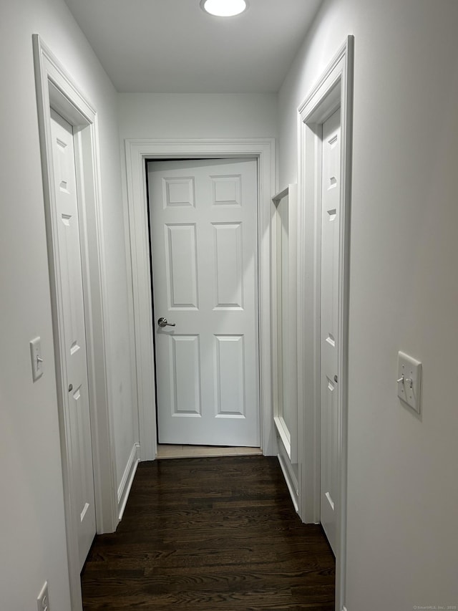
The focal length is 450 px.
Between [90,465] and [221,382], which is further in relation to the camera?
[221,382]

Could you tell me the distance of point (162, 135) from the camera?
283cm

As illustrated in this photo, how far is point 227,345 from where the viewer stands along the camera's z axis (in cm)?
319

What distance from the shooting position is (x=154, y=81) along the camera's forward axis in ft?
8.51

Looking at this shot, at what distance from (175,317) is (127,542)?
56.5 inches

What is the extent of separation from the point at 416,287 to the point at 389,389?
0.31 metres

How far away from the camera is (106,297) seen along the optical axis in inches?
89.9

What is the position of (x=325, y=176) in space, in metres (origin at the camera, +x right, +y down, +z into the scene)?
(0.44, -0.58, 2.05)

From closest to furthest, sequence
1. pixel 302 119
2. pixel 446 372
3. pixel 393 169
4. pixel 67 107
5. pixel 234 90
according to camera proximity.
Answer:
pixel 446 372 → pixel 393 169 → pixel 67 107 → pixel 302 119 → pixel 234 90

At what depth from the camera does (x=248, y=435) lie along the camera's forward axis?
3268mm

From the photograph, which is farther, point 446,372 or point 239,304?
point 239,304

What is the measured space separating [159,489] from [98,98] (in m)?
2.21

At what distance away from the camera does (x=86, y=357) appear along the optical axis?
2.17 m

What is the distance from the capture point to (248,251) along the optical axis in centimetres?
308

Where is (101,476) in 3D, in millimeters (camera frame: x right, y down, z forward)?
(-638, 859, 2283)

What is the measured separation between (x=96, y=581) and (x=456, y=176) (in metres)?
2.09

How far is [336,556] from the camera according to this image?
1.70 meters

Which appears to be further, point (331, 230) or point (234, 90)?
point (234, 90)

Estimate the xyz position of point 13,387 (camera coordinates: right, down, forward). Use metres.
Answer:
(-0.56, 0.21, 1.18)

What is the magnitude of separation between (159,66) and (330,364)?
69.2 inches

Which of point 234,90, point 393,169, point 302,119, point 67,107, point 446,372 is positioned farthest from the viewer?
point 234,90

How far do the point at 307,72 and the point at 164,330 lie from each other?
1870mm

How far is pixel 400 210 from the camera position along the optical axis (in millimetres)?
1093
